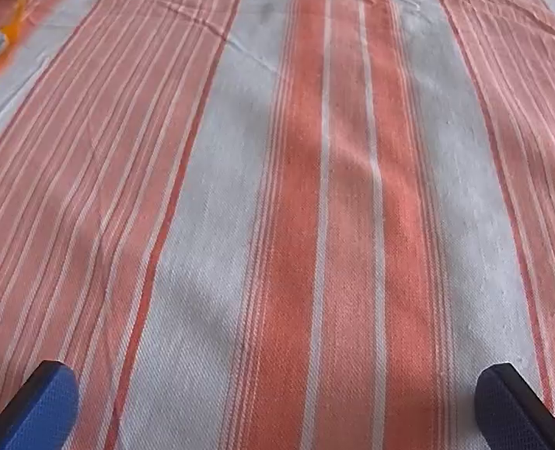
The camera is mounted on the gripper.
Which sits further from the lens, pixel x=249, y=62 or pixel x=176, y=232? Pixel x=249, y=62
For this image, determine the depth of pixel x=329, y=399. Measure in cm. 10.9 cm
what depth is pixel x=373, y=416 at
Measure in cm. 10.7 cm
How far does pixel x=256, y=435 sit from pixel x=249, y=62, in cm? 14.5 cm
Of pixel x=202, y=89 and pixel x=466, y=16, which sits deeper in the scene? Pixel x=466, y=16
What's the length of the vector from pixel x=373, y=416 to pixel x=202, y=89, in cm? 13.3 cm
